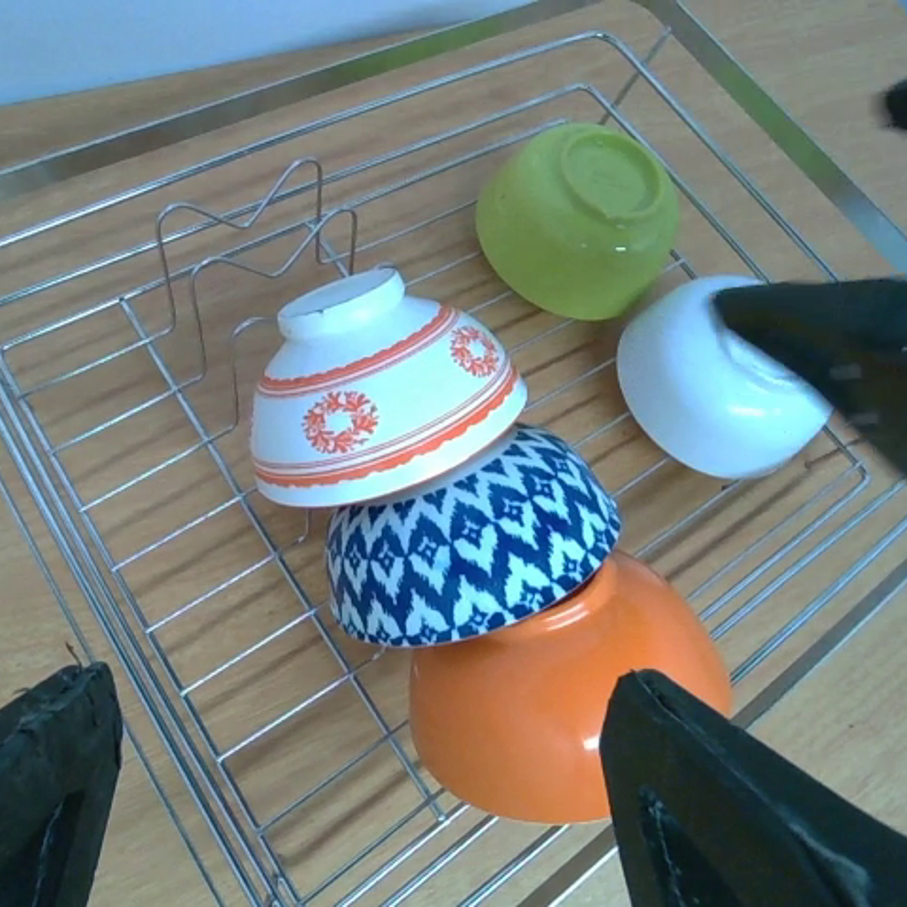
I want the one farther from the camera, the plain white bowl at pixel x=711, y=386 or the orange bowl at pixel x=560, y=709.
The plain white bowl is further.
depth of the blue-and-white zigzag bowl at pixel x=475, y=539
The camera is 237 mm from the blue-and-white zigzag bowl at pixel x=475, y=539.
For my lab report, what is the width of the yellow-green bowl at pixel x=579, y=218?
101 mm
